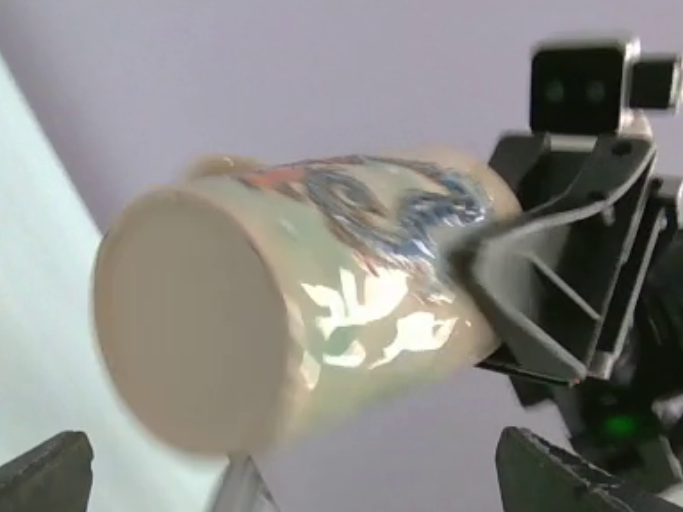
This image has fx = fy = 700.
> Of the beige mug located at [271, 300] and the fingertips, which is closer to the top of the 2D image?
the beige mug located at [271, 300]
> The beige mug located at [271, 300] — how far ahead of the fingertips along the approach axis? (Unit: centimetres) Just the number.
3.4
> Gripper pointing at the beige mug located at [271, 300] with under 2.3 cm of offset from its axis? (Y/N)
Y
